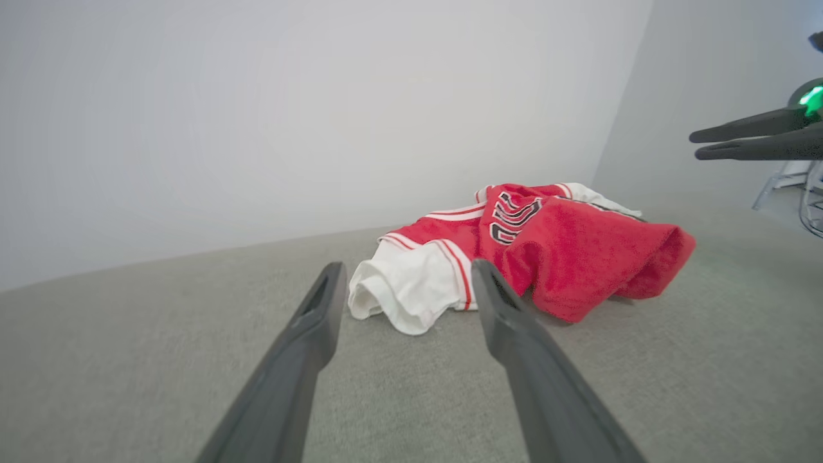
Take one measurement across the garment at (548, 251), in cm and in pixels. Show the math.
Actual size ≈ 24.6 cm
Edges: (357, 267), (694, 240)
Size in the image = √((694 − 357)² + (267 − 240)²) = 338 px
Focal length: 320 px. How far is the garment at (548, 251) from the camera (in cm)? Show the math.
Depth = focal length × actual size ÷ size in the image = 320 × 24.6 ÷ 338 = 23.3 cm
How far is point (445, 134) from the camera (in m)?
0.520
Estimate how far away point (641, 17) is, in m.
0.554
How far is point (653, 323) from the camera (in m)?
0.247
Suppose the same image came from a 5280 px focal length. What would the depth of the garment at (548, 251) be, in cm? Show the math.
Depth = focal length × actual size ÷ size in the image = 5280 × 24.6 ÷ 338 = 384.3 cm
